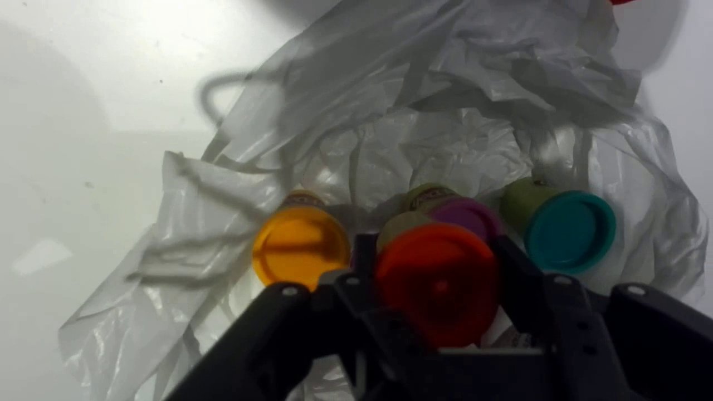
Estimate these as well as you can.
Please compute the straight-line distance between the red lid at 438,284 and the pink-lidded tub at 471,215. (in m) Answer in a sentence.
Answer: The distance of the red lid at 438,284 from the pink-lidded tub at 471,215 is about 0.064 m.
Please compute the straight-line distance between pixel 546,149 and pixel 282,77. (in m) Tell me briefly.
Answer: The distance of pixel 546,149 from pixel 282,77 is about 0.170 m.
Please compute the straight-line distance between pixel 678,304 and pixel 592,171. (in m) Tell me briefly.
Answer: The distance of pixel 678,304 from pixel 592,171 is about 0.145 m.
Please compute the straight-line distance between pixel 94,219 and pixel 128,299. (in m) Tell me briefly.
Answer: The distance of pixel 94,219 from pixel 128,299 is about 0.088 m.
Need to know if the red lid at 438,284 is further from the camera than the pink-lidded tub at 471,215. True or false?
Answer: False
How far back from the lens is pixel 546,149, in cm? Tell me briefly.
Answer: Along the camera's viewing axis, pixel 546,149 is 25.8 cm out.
